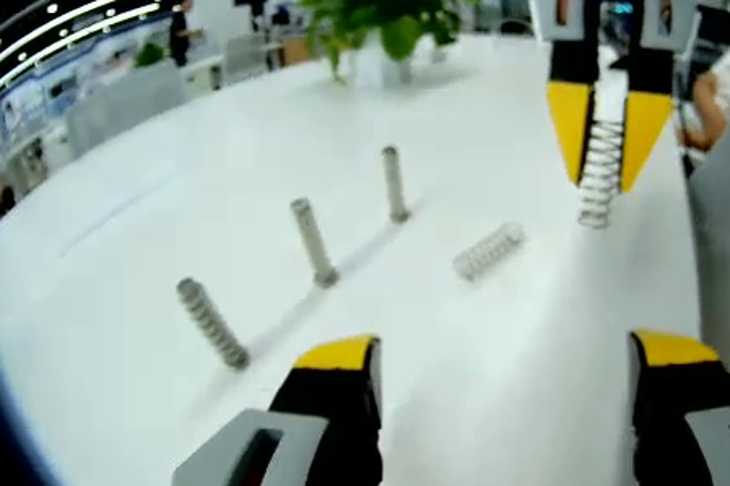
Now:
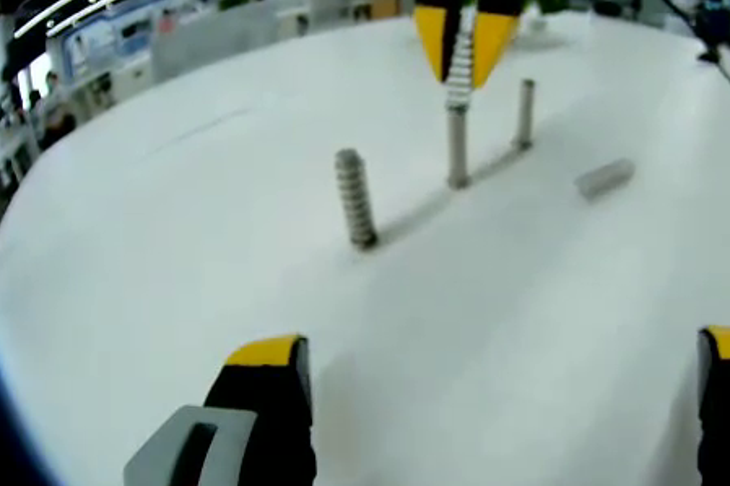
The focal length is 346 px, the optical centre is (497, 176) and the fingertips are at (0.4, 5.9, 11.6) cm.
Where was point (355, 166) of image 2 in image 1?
[198, 296]
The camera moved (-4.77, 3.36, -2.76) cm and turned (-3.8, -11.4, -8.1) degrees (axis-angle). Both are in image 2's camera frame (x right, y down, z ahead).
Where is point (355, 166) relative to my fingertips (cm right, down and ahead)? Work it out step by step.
Same point in image 1: (198, 296)
Lens distortion: too large to triangulate
Depth ≈ 15.8 cm
Right of the camera ≈ -6.9 cm
Down from the camera ≈ -0.5 cm
Offset = (right, down, depth) − fingertips = (-6.9, -0.5, 15.8) − (0.4, 5.9, 11.6) = (-7.3, -6.4, 4.2) cm
Between the fingers? no
